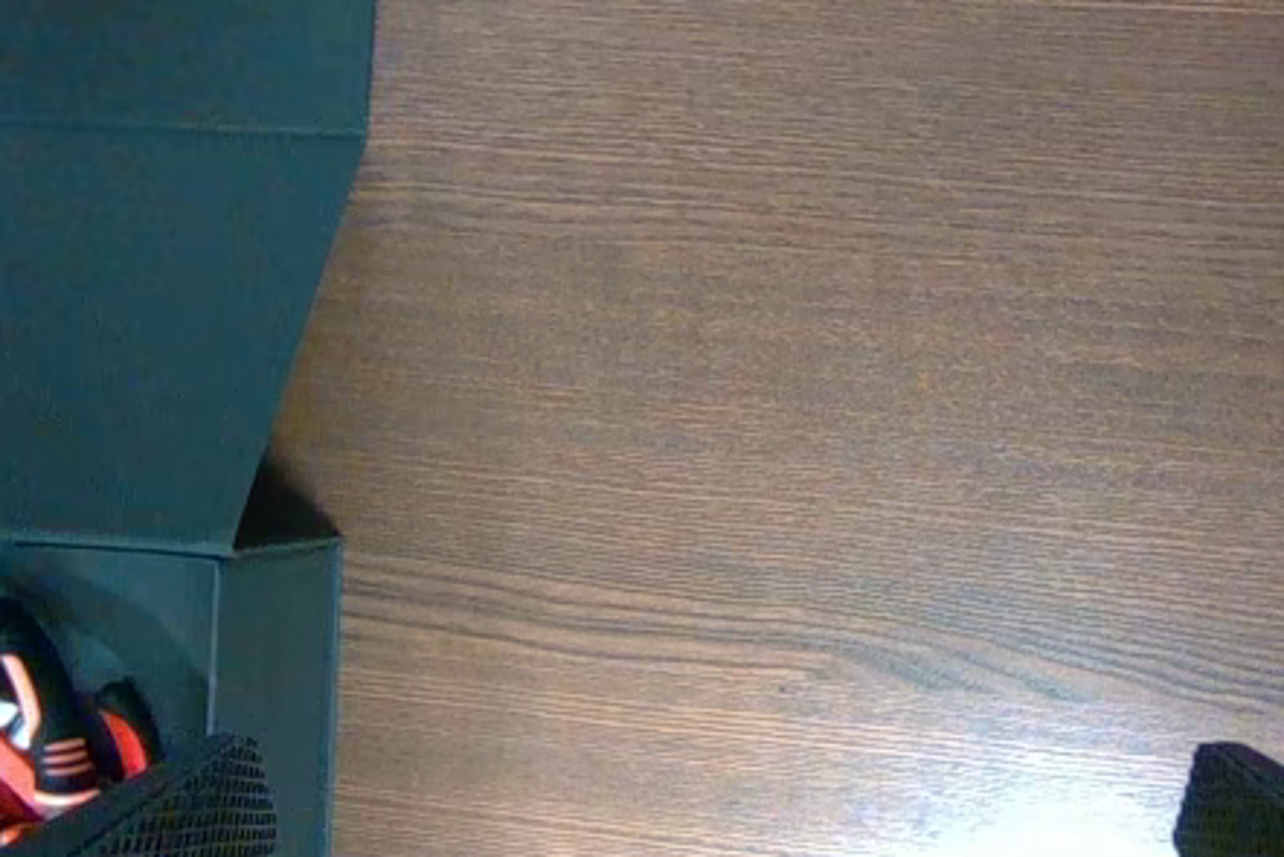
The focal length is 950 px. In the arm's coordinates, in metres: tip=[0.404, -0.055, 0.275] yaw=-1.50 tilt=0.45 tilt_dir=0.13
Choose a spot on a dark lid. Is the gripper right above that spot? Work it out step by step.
Dark lid: pixel (65, 283)
Where the gripper would land: (750, 547)
Gap right in the image ≈ -0.261 m
Gap up in the image ≈ 0.103 m
Image right, in the arm's axes = (cos(yaw), sin(yaw)) = (cos(-1.50), sin(-1.50)) = (0.071, -0.997)
Image up, in the arm's axes = (-sin(yaw), cos(yaw)) = (0.997, 0.071)
Move = gap right × image right + gap up × image up = -0.261 × (0.071, -0.997) + 0.103 × (0.997, 0.071) = (0.084, 0.268) m
Target = tip + move = (0.404, -0.055) + (0.084, 0.268) = (0.488, 0.213) m
Length of the move = √(0.084² + 0.268²) = 0.281 m
Lined up (within 0.02 m)? 0.281 ≥ 0.02, so no
